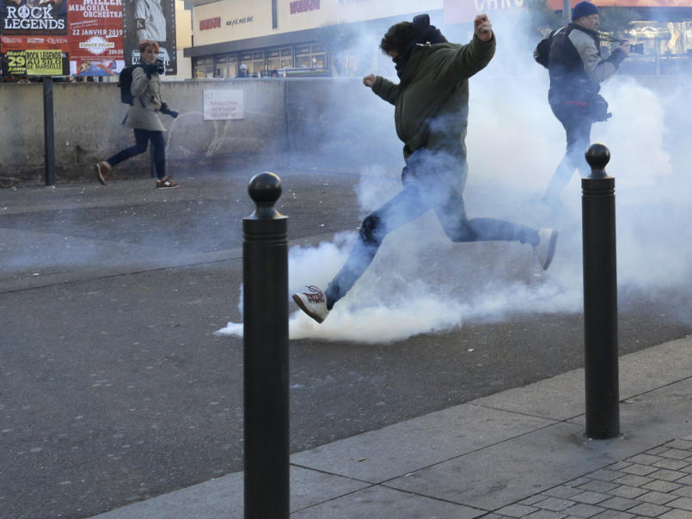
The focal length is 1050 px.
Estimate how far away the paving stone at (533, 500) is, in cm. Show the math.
Opposite edges: (520, 502), (547, 496)
Physical size ≈ 8.1 cm
Size in the image = √((547 - 520)² + (502 - 496)²) = 28 px
Depth = focal length · physical size / size in the image = 1050 · 8.1 / 28 = 303.8 cm
